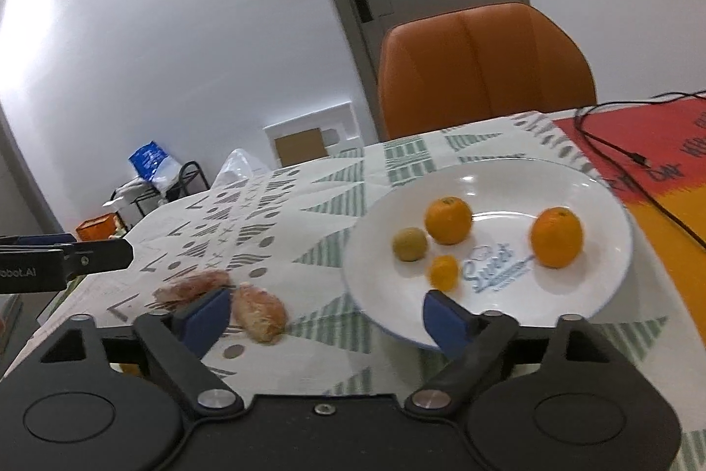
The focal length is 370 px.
Looking through the camera, which side of the greenish fruit at (410,244) does the wrapped pastry not sit on, left or right?
Answer: right
If the wrapped pastry were slid straight toward the small orange fruit at (443,272), would it move right or left across the image?
Answer: right
Which direction, right or left, would you tug the white plate at (501,182) to get it farther from the middle of the image?
Answer: right
